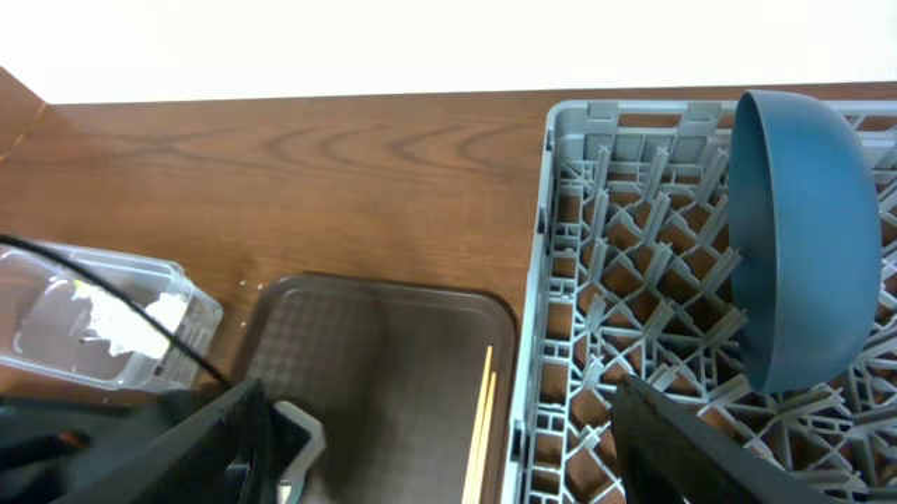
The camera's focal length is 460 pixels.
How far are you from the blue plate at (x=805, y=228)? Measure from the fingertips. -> ~219 mm
